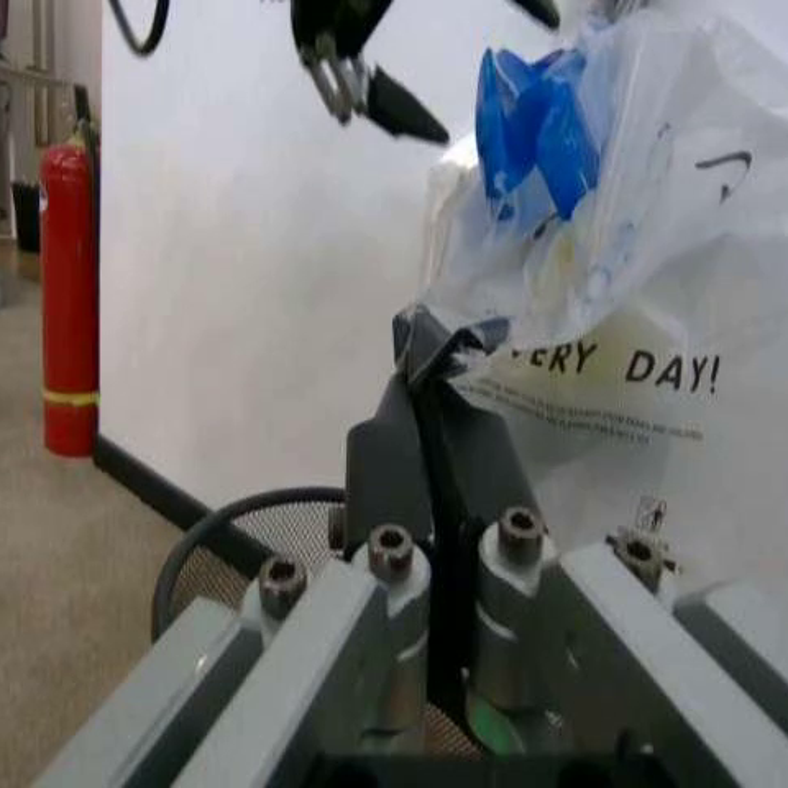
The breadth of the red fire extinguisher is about 4.1 inches.
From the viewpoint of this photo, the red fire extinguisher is 36.2 inches away.
